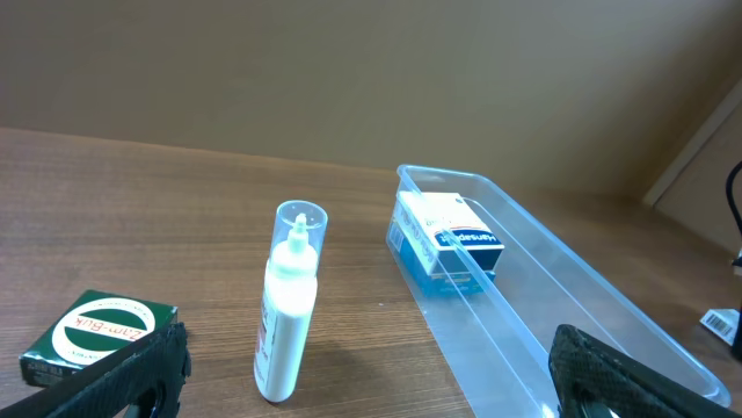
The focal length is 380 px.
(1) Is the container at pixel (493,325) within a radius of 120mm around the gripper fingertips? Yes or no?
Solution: no
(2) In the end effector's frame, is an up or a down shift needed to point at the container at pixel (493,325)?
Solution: down
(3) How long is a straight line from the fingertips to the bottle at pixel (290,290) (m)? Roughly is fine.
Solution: ~0.13m
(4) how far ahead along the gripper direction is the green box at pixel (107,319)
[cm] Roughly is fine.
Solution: ~12cm
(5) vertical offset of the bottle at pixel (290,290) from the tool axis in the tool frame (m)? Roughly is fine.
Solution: 0.06m down
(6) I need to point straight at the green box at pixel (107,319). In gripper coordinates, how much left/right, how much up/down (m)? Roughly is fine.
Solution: 0.18m to the left, 0.11m down
